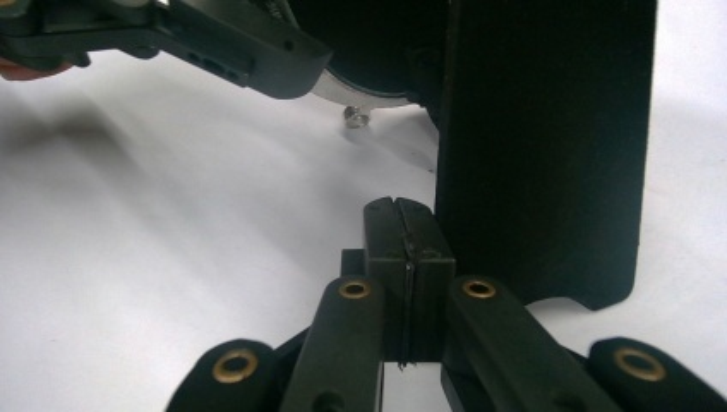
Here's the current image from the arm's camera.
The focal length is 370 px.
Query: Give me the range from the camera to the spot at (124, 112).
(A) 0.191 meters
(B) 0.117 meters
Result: (A)
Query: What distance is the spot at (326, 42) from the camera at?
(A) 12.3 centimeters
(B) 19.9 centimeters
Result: (A)
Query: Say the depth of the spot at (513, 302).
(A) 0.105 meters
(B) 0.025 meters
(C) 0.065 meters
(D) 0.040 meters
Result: (C)
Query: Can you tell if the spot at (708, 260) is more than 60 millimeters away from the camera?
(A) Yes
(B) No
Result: (A)
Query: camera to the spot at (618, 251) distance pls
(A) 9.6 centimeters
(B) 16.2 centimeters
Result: (A)
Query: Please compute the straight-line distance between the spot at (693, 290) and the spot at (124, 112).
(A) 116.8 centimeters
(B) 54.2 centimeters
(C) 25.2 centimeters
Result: (C)
